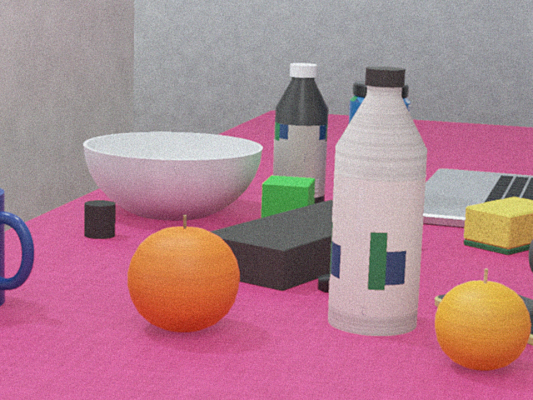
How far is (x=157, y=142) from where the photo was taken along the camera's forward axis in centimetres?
142.0

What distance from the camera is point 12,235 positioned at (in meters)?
1.213

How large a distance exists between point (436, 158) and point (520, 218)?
578mm

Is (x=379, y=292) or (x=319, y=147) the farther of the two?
(x=319, y=147)

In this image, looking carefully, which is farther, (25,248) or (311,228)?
(311,228)

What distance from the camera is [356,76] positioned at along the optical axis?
13.438ft

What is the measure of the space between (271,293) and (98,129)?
3.956 ft

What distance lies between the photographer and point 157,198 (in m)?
1.259

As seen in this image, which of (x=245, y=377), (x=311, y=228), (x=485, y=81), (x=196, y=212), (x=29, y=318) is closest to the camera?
(x=245, y=377)

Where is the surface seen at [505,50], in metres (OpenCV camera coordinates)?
(0.741, -0.463, 3.784)

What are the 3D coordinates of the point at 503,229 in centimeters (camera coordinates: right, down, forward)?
(23.2, 2.9, 119.8)

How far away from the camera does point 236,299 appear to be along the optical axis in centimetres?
101.4

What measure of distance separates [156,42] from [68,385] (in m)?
3.827

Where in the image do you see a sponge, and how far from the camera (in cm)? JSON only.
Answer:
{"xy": [500, 226], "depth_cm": 120.1}

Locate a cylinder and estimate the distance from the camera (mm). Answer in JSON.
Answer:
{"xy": [99, 219], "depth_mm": 1205}

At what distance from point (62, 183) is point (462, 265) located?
103.9cm

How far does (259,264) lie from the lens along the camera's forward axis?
1.053 meters

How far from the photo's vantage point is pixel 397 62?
4.001 meters

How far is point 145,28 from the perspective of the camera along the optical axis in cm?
457.3
